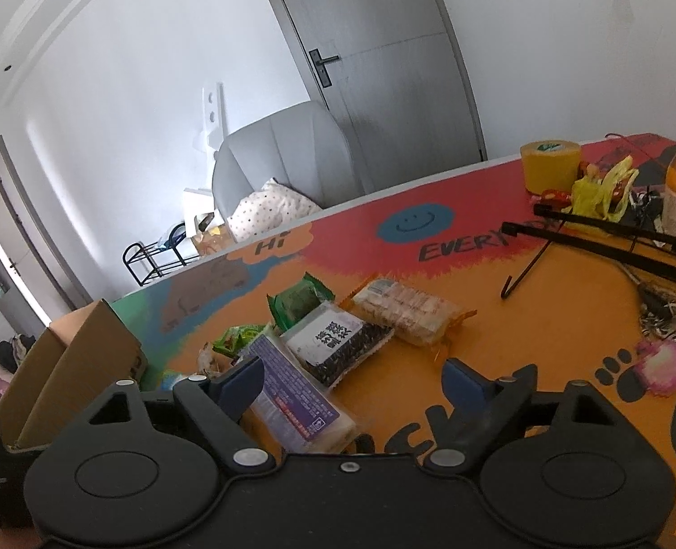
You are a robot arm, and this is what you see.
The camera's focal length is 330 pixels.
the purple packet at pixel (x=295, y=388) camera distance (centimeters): 19.8
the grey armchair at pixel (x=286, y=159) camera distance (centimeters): 104.1
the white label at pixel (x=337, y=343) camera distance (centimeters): 23.1
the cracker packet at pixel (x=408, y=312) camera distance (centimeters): 23.9
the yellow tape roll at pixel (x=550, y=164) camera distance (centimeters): 30.8
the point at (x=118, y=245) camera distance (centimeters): 228.9
